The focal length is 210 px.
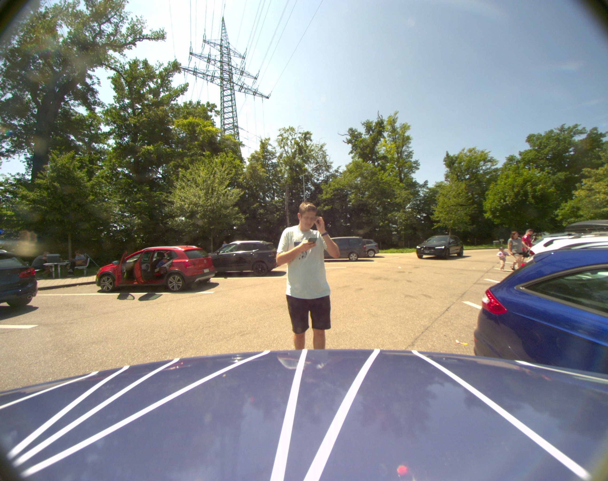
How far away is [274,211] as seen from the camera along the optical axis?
2483 centimetres

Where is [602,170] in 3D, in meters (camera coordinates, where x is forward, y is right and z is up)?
(13.66, 19.00, 4.63)

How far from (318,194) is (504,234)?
116 ft

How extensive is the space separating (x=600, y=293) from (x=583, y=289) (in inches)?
2.6

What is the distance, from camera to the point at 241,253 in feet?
31.6

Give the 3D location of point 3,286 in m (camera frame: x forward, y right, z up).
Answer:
(5.04, -7.12, -1.02)

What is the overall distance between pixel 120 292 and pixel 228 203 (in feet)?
32.4

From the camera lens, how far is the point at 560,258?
11.4 ft

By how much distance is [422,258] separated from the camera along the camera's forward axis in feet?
50.6

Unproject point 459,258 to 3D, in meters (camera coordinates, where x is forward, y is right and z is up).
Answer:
(15.34, 11.05, -1.15)

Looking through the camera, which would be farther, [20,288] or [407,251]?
[407,251]

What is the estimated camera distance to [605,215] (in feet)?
45.2

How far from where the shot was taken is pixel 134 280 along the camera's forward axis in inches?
246

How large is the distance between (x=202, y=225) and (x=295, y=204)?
14.4 m

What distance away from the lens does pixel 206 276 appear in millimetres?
7596

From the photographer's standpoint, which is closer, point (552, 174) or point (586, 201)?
point (586, 201)

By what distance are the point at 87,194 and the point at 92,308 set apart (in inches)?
396

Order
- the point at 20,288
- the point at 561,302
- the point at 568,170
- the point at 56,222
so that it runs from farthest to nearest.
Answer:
the point at 568,170
the point at 56,222
the point at 20,288
the point at 561,302

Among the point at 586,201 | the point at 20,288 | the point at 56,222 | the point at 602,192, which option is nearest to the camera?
the point at 20,288

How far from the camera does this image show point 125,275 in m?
7.18

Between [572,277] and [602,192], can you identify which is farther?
[602,192]

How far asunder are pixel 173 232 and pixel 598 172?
108ft

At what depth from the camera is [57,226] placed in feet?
38.3
